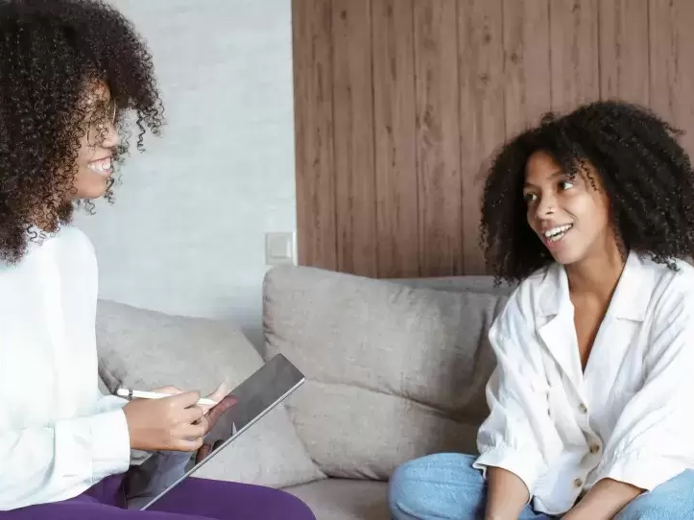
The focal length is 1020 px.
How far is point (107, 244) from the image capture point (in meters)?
2.78

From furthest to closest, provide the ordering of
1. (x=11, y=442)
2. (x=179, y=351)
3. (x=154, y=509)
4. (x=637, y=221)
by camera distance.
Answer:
1. (x=179, y=351)
2. (x=637, y=221)
3. (x=154, y=509)
4. (x=11, y=442)

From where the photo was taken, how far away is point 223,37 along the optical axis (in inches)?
103

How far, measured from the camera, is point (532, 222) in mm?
1690

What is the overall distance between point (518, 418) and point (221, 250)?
1.21 m

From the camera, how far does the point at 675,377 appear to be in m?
1.52

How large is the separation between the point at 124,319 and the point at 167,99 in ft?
2.95

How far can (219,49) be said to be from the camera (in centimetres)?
262

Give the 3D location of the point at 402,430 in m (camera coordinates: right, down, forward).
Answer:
(0.11, 0.33, 1.98)

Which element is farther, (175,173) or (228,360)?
(175,173)

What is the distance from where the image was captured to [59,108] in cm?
118

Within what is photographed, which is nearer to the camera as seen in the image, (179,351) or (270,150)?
(179,351)

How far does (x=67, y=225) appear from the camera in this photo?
139 cm

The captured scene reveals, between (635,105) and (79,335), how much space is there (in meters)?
1.19

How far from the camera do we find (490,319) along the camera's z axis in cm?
197

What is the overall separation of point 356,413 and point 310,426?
0.10 metres

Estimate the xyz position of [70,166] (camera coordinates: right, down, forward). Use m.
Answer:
(-0.33, -0.11, 1.22)

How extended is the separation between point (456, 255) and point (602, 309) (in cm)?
73

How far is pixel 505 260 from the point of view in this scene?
6.21ft

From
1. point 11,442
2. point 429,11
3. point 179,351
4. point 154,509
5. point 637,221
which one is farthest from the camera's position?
point 429,11

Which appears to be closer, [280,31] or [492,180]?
[492,180]

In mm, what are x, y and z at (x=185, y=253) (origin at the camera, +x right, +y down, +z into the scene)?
(-421, -16, 2697)

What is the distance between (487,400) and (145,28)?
4.84ft
